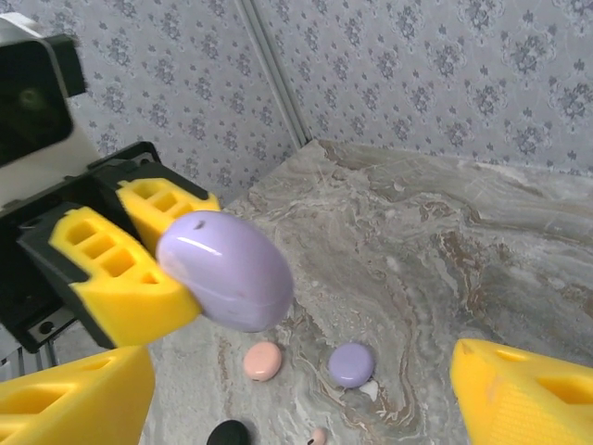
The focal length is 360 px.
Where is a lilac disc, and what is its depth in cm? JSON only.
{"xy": [352, 365], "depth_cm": 38.7}
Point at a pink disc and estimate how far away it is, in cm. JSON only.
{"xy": [263, 362], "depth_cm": 43.4}
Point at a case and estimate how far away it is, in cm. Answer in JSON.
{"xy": [227, 269], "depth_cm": 10.7}
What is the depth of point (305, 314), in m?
0.491
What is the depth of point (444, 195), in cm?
57.3
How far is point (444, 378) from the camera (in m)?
0.361
